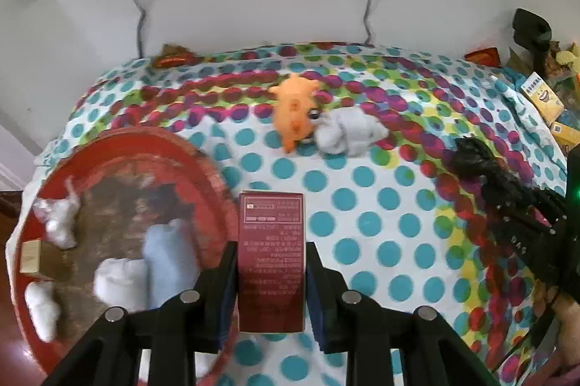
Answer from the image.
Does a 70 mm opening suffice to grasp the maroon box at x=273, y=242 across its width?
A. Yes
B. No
A. Yes
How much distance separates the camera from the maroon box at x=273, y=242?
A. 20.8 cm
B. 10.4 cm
B. 10.4 cm
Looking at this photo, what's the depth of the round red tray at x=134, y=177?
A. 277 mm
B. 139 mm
A. 277 mm
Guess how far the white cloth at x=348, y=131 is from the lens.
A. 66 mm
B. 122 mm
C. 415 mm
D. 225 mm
D. 225 mm
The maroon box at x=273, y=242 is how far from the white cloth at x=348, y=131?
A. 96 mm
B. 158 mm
B. 158 mm
